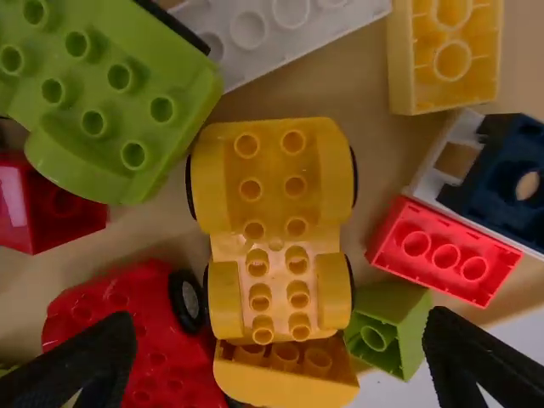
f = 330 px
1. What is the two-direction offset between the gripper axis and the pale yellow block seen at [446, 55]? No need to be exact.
You'd move 60 mm to the right and 70 mm up.
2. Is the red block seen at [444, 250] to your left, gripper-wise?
Nope
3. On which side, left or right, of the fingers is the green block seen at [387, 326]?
Right!
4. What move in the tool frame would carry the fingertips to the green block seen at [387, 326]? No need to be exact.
In the gripper's frame, the offset from the fingertips to the green block seen at [387, 326] is 48 mm to the right, 41 mm down and 39 mm forward.
